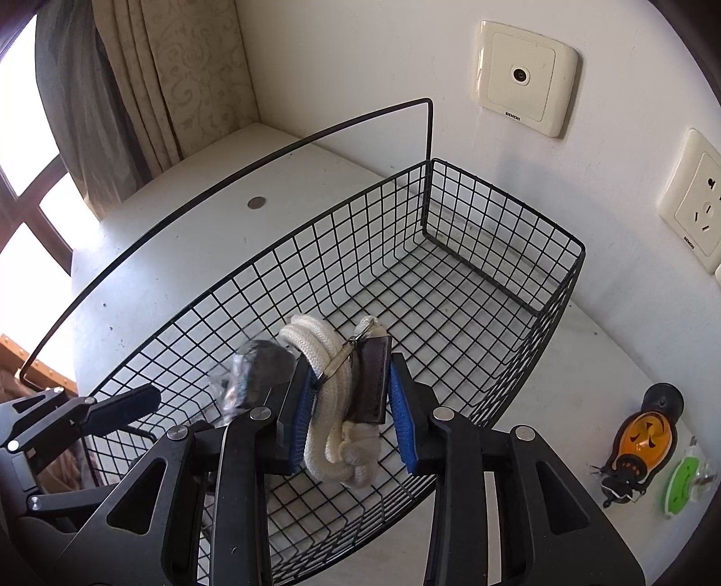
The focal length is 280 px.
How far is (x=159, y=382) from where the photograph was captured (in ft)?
0.691

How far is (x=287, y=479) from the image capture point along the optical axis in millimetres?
164

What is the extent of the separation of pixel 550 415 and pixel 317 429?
19.1cm

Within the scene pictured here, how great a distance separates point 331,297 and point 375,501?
17.3cm

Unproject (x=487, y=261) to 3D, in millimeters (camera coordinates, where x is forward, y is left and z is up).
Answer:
(257, -142, 32)

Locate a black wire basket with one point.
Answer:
[559, 289]

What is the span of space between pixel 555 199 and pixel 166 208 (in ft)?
1.666

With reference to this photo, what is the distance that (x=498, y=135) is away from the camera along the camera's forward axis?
0.638 ft

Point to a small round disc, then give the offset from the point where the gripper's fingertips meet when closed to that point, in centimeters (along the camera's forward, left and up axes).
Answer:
(256,203), offset (20.8, 12.1, 15.3)

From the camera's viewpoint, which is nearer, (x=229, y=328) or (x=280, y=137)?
(x=229, y=328)

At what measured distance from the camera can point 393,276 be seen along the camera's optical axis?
0.843 ft

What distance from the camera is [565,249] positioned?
15.7 cm

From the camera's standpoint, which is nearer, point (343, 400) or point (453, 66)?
point (343, 400)

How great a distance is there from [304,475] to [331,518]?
0.038 meters

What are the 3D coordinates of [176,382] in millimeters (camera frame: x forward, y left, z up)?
(211, 157, -82)

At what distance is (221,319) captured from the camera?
9.67 inches

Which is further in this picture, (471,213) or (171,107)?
(171,107)

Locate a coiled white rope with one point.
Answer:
[334,442]

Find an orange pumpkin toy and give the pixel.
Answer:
[640,437]

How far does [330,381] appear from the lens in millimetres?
106

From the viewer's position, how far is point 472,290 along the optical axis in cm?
24.0

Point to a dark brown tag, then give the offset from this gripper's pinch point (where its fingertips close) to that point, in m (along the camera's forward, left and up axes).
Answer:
[372, 383], offset (-0.020, -0.009, -0.001)
